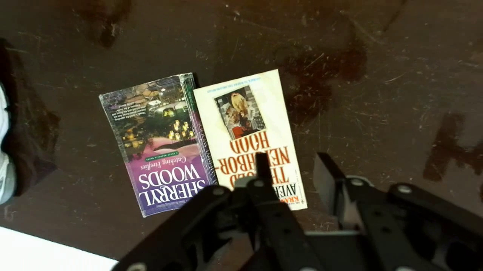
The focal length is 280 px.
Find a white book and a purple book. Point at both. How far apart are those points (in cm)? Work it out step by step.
White book: at (240, 104), depth ≈ 35.1 cm
Purple book: at (151, 114), depth ≈ 38.3 cm
Gap in the image plane ≈ 12.3 cm
Depth gap = 38.3 - 35.1 = 3.2 cm
Total distance = √(gap in the image plane² + depth gap²) = √(12.3² + 3.2²) = 12.7 cm
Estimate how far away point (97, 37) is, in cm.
37.3
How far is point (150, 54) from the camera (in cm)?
36.2
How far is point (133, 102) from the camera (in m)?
0.384
